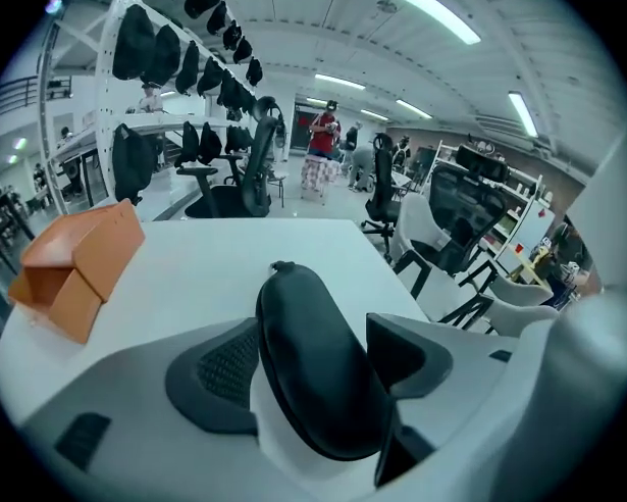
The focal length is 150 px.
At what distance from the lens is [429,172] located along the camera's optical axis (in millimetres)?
3601

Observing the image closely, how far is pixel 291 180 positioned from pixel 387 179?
2386mm

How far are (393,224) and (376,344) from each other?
6.141 ft

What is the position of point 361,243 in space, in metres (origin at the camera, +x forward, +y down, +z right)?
(0.303, -0.015, 0.097)

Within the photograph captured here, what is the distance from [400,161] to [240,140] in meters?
3.651

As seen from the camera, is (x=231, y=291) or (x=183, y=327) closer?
(x=183, y=327)

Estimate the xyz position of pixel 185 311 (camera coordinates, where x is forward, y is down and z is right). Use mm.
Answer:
(139, 70, -145)

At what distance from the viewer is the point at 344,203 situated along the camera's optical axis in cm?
257.5

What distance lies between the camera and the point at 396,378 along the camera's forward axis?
0.200 feet

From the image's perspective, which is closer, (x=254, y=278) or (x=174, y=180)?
(x=254, y=278)

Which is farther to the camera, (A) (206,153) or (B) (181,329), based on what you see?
(A) (206,153)

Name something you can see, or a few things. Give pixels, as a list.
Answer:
- case (311, 383)

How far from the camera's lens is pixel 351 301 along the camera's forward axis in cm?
19.6

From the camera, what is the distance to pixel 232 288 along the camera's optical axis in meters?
0.179

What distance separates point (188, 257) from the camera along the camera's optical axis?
7.73 inches

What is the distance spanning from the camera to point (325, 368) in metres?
0.078

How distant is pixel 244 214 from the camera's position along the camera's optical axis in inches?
37.91

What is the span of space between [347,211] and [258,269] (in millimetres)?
2301
